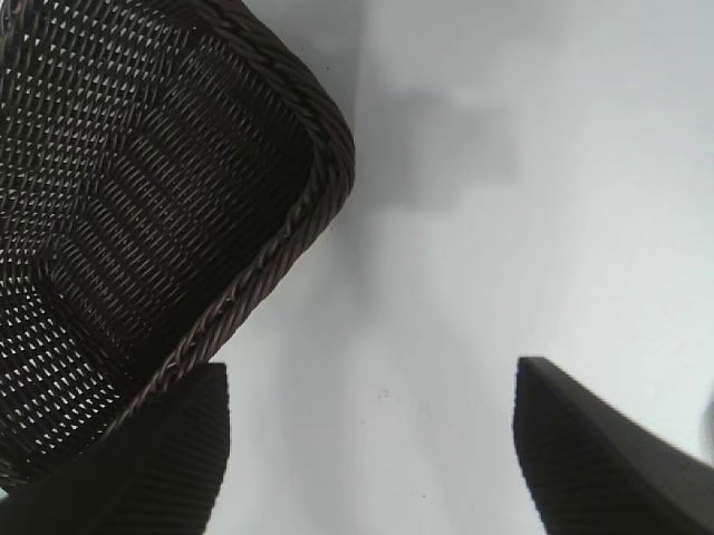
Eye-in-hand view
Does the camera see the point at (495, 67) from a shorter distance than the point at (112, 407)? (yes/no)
Yes
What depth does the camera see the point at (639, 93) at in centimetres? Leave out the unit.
26.9
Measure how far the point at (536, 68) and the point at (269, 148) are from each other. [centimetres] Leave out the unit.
15.0
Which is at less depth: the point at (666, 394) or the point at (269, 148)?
point at (666, 394)
